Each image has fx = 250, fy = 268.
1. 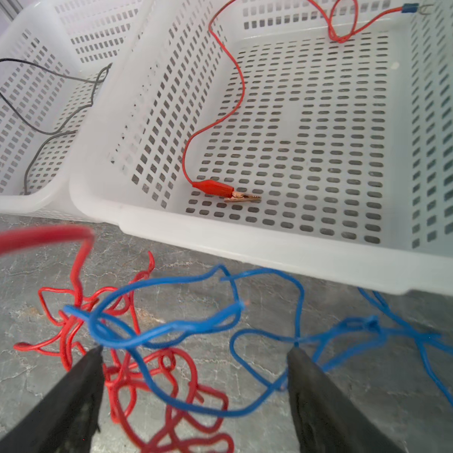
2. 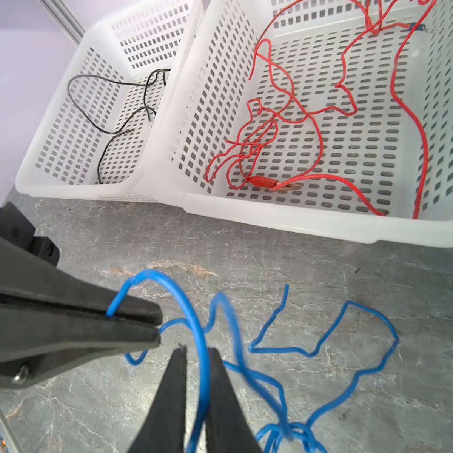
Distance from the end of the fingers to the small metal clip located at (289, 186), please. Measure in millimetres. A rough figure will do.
around 235 mm
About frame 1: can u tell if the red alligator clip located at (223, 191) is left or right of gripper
right
